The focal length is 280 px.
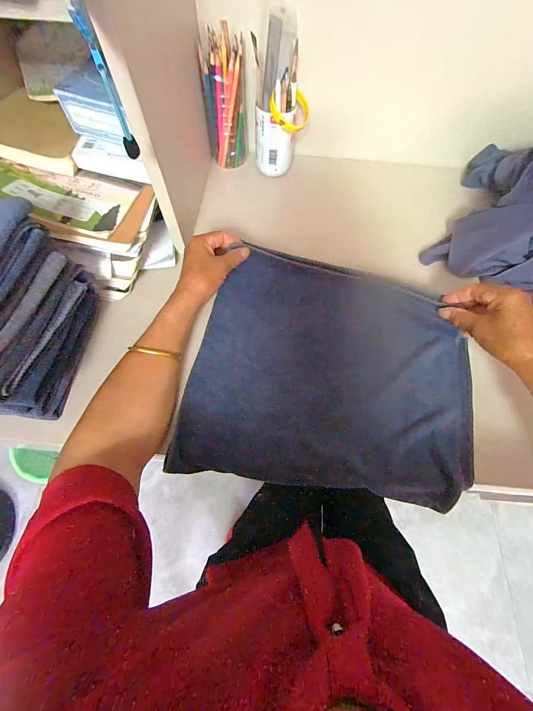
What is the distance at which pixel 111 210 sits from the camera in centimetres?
36.5

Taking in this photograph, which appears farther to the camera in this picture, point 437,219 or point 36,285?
point 437,219

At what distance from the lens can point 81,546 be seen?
22.1 centimetres

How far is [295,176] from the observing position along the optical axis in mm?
537

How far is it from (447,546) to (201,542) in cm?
82.9

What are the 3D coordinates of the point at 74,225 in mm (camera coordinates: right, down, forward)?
(-237, -161, 349)

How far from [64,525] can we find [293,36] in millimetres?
639

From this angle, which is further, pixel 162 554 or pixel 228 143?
pixel 162 554

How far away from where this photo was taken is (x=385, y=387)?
0.369 metres

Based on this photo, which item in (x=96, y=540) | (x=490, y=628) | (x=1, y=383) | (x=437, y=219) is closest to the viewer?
(x=96, y=540)

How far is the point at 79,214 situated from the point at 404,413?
483 millimetres

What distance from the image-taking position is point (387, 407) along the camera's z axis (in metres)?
0.359

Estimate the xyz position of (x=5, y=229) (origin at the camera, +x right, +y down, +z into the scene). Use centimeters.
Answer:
(-24.7, -11.8, 26.6)

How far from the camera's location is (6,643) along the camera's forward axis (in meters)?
0.164

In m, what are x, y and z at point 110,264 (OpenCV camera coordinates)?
(-0.216, -0.127, 0.390)

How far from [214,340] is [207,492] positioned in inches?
32.86

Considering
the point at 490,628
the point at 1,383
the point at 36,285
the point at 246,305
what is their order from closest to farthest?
the point at 1,383 < the point at 36,285 < the point at 246,305 < the point at 490,628

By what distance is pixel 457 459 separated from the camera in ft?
1.067

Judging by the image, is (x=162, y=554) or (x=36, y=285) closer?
(x=36, y=285)

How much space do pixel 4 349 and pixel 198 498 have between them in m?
0.916

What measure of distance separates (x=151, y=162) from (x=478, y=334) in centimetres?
42.7

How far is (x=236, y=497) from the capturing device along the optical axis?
3.379ft

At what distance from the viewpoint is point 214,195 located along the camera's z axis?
1.685 feet
